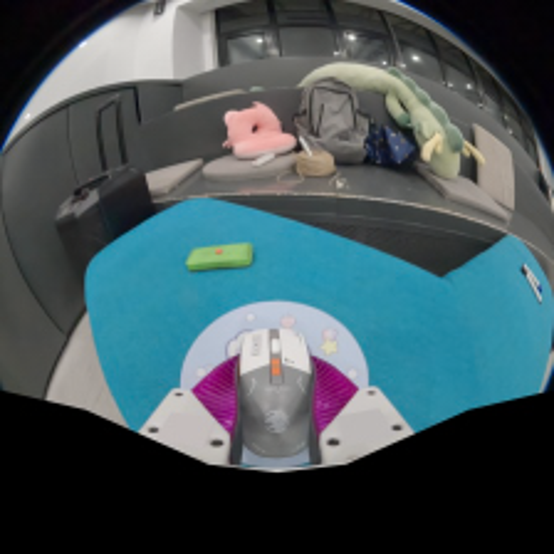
Need to know the nearer one: the spot at (236, 330) or the spot at (401, 226). Tell me briefly.
The spot at (236, 330) is closer.

Need to know the nearer one: the spot at (265, 288) or the spot at (159, 208). Tell me briefly.
The spot at (265, 288) is closer.

Need to know the nearer one: the spot at (258, 278) or the spot at (310, 154). Tell me briefly.
The spot at (258, 278) is closer.

What is the direct line distance between the spot at (401, 226) and the spot at (159, 208) in inches? A rough figure will do. Tell me briefly.
I get 33 in.

How far apart are the spot at (236, 330) and the spot at (265, 288) in real space, point to point in inches? A rough figure will do. Tell me briefly.
The distance is about 3 in.

